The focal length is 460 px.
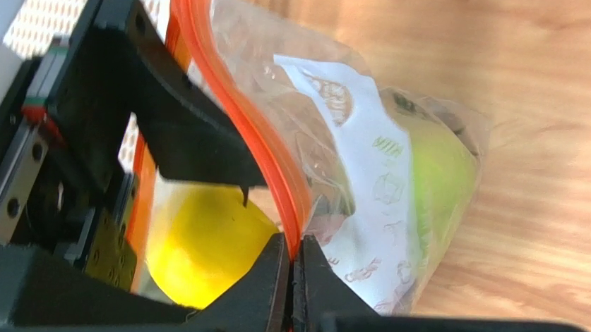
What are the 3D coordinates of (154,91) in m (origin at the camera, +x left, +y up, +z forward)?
(0.056, 0.030, 0.181)

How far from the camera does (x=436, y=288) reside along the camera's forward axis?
347 millimetres

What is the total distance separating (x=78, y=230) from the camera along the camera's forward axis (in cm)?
16.7

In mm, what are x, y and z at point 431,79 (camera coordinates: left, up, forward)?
(-100, 63, 338)

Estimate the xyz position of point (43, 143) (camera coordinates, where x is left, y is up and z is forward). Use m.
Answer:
(0.081, 0.007, 0.145)

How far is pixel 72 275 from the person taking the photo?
0.120m

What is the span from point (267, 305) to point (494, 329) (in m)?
0.059

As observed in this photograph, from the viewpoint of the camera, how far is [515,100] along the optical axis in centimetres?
31.7

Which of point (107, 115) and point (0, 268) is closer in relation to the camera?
point (0, 268)

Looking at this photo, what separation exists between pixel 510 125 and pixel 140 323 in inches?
10.94

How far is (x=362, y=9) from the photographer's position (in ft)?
1.167

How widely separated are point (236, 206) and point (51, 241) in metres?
0.099

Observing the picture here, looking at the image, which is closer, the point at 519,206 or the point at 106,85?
the point at 106,85

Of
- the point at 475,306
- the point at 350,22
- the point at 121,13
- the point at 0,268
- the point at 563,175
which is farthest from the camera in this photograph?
the point at 350,22

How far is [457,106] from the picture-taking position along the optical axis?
1.086 feet

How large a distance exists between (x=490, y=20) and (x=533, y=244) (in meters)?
0.160

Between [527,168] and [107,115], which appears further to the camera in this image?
[527,168]

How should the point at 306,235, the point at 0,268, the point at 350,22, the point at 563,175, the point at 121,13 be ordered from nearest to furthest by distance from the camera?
1. the point at 0,268
2. the point at 306,235
3. the point at 121,13
4. the point at 563,175
5. the point at 350,22

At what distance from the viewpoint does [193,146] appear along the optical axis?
0.206 meters

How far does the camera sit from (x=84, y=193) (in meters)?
0.169

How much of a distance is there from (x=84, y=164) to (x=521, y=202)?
0.284m

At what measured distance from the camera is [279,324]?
0.083 meters

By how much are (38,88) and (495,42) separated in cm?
28.9
